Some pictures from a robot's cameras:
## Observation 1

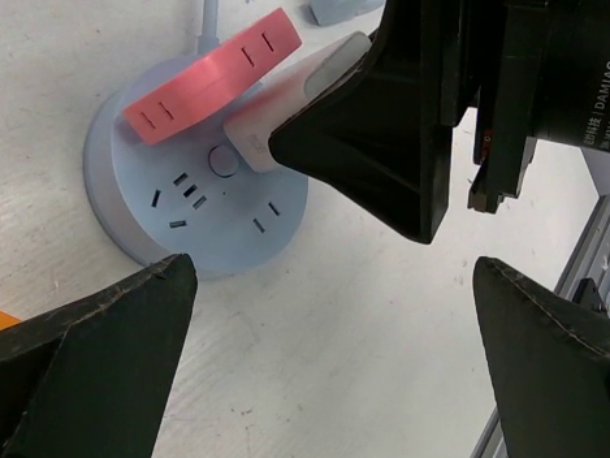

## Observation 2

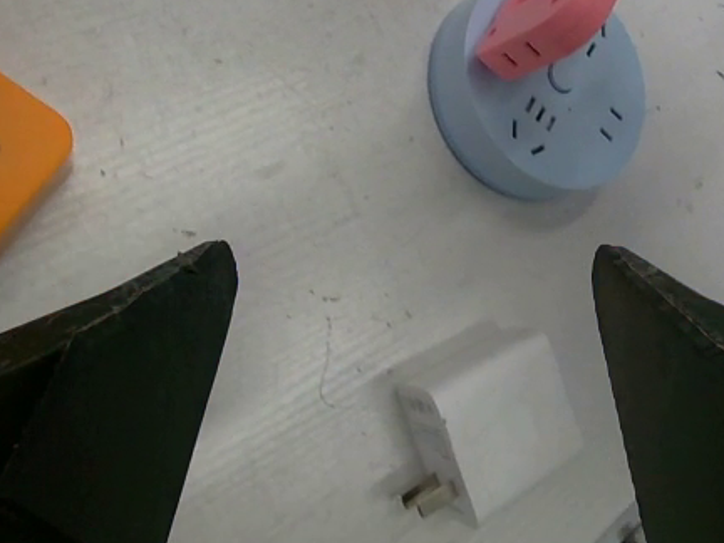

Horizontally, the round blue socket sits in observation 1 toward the left.
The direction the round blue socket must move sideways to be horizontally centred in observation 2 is left.
